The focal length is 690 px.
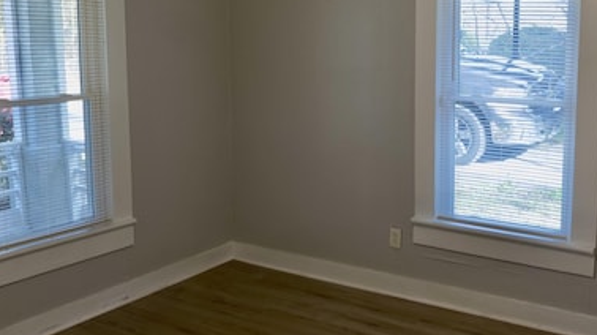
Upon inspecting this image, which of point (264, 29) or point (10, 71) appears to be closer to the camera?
point (10, 71)

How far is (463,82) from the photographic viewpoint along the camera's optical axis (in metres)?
3.68

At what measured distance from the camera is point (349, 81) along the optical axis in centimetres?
410

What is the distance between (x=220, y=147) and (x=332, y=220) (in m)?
0.92

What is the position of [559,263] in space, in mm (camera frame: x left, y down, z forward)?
(-1359, 500, 3478)

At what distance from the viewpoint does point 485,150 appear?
3.67m

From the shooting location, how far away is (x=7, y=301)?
360 cm

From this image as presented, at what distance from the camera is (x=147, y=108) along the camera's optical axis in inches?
163

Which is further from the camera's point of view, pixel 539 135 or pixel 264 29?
pixel 264 29

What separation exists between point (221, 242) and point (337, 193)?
971mm

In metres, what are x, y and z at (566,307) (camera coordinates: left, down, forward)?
(-1.41, 0.74, 3.52)

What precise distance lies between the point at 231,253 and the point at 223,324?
1068 mm

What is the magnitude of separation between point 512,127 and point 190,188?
209 cm

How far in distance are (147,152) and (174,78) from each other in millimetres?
481

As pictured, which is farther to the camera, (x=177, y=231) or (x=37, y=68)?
(x=177, y=231)

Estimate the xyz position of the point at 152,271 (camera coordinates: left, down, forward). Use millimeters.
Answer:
(873, 621, 4326)

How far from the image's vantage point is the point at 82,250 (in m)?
3.91

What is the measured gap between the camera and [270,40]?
4.41 m

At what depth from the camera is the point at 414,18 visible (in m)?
3.76

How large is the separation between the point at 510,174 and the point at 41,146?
2.47m

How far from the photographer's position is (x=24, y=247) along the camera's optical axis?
3650 mm
